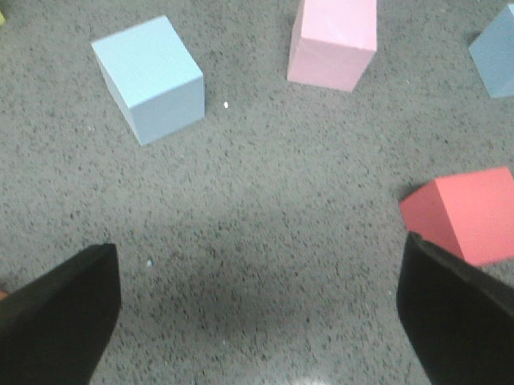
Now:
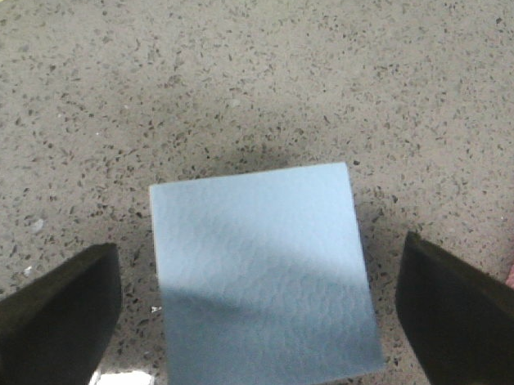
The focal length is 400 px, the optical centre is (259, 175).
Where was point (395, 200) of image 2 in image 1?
[222, 54]
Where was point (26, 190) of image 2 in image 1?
[41, 102]
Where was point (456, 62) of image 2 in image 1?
out of view
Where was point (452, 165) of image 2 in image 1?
[245, 31]
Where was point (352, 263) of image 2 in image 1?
[179, 47]
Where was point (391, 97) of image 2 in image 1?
[204, 12]
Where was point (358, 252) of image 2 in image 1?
[180, 43]
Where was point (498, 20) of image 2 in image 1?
out of view
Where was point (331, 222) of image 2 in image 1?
[166, 37]
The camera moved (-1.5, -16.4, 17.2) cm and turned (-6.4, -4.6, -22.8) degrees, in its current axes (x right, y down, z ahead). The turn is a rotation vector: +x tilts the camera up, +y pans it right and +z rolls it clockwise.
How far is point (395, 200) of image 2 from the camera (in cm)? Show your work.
In image 1: (222, 54)
Lens distortion: small
Without the rotation = (222, 54) rotated by (6.4, 4.6, 22.8) degrees = (313, 6)
Disparity in y = 6 - 200 = -194 px
Pixels from centre = 6 - 175 = -169 px
Depth = (focal length * move down - pixels from centre * move ahead) / disparity = (400 * (-16.4) - (-169) * 17.2) / (-194) = (-6560 - (-2906.8)) / (-194) = -3653.2 / (-194) = 18.8 cm
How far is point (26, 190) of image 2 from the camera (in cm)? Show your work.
In image 1: (41, 102)
Lens distortion: small
Without the rotation = (41, 102) rotated by (6.4, 4.6, 22.8) degrees = (126, -14)
Disparity in y = -14 - 190 = -204 px
Pixels from centre = -14 - 175 = -189 px
Depth = (focal length * move down - pixels from centre * move ahead) / disparity = (400 * (-16.4) - (-189) * 17.2) / (-204) = (-6560 - (-3250.8)) / (-204) = -3309.2 / (-204) = 16.2 cm
